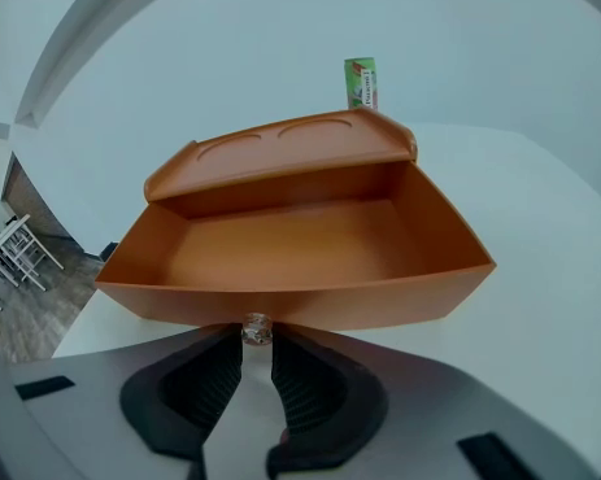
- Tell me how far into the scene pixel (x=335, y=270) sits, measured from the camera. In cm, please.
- Roughly 15.6 cm.
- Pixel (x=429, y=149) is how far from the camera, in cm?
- Roughly 29.9 cm.
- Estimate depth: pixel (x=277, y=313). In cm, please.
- Roughly 11.0 cm.
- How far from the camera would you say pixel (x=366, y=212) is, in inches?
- Roughly 7.6 in.
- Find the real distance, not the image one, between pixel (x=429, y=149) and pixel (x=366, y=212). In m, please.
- Roughly 0.227 m.
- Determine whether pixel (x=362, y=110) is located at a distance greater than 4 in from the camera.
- Yes.
